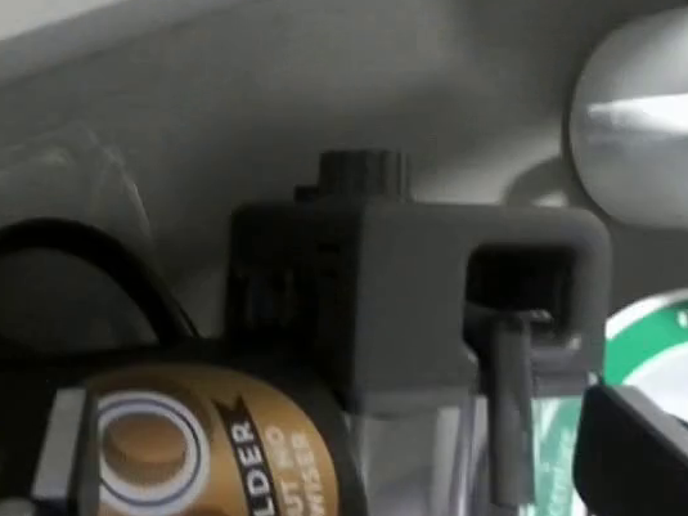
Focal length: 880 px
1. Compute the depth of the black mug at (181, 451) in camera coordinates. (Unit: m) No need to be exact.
Roughly 0.19 m.
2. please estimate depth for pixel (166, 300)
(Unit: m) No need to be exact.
Roughly 0.25 m.
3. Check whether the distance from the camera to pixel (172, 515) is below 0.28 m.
Yes.
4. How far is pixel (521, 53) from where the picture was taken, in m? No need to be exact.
Roughly 0.34 m.
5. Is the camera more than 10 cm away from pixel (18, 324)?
Yes.
